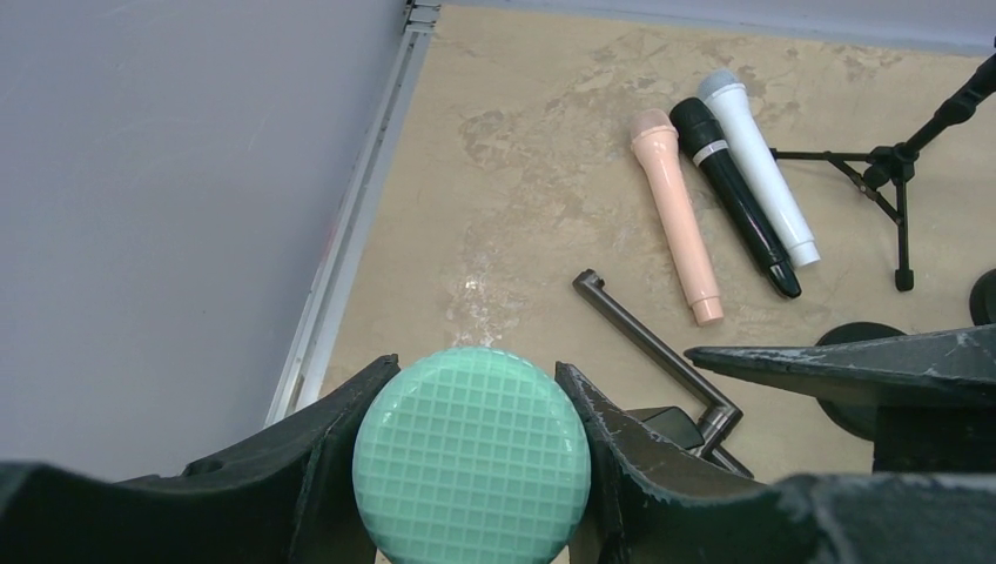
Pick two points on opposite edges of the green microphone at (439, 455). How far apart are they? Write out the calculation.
Physical size ≈ 4.2 cm
Edges: (354, 455), (590, 455)
Size in the image = 590 − 354 = 236 px
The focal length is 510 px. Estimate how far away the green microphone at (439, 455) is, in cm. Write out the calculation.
Distance from the camera = focal length × physical size ÷ size in the image = 510 × 4.2 ÷ 236 = 9.1 cm
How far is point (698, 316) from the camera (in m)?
0.48
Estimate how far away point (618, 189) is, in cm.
55.0
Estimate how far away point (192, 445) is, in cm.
42.6
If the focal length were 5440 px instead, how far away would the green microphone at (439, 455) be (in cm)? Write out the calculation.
Distance from the camera = focal length × physical size ÷ size in the image = 5440 × 4.2 ÷ 236 = 96.8 cm
